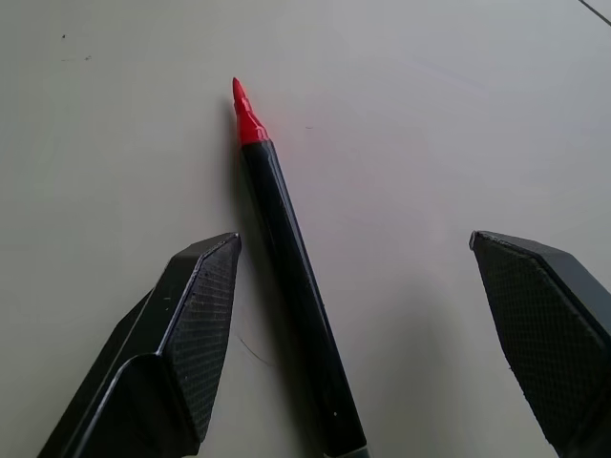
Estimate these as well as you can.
What's the range from the camera to the spot at 159,311?
6.3 cm
How far off is the spot at 214,182 from whoever took this picture?
11.6 cm
How far does the camera sit from the spot at 314,247?
11.2 cm
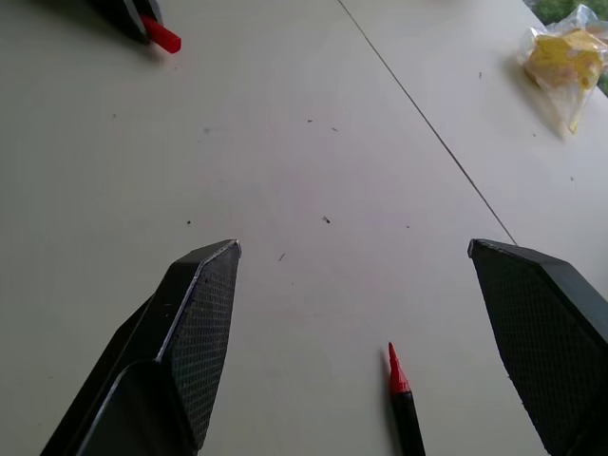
What's the range from the camera to the spot at 340,183?
28.6 cm
How far off is the spot at 365,267 from whoever took this picture?
25.7 cm
How far does the camera sit from the spot at 185,217?
22.3 cm
